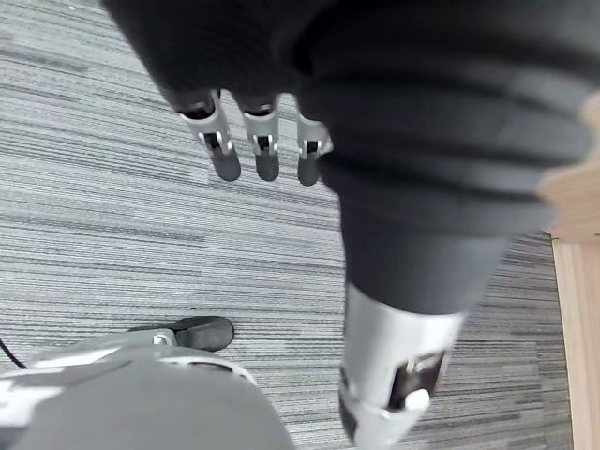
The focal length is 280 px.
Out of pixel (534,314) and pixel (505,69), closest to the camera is pixel (505,69).
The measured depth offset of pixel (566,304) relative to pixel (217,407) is 69.8 centimetres.
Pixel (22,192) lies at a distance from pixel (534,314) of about 125.6 centimetres.
